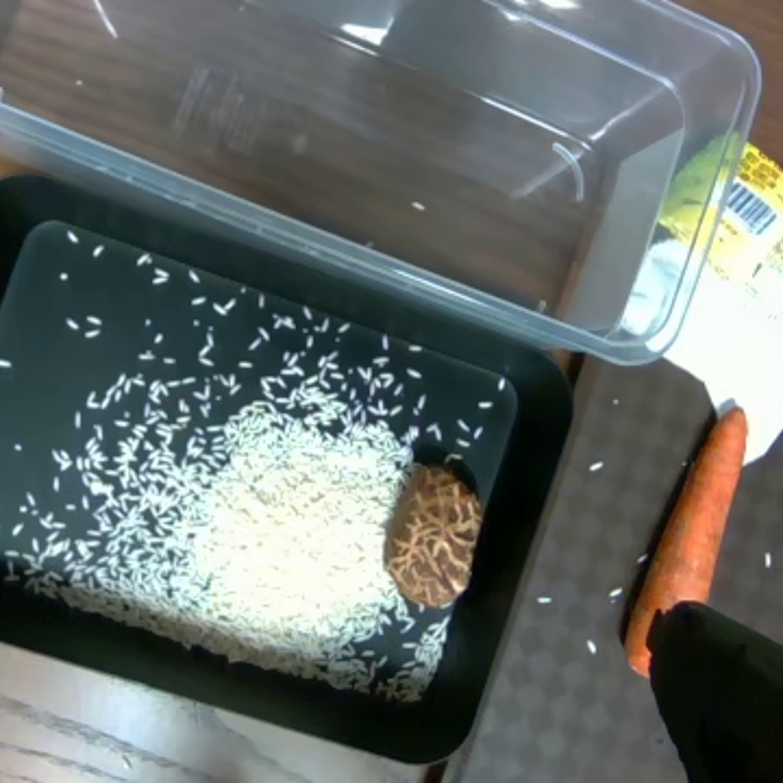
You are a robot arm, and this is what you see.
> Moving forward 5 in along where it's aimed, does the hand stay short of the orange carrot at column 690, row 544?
Yep.
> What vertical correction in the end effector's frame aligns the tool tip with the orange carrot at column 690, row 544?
Down 5.5 in.
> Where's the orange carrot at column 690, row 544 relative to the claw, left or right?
Right.
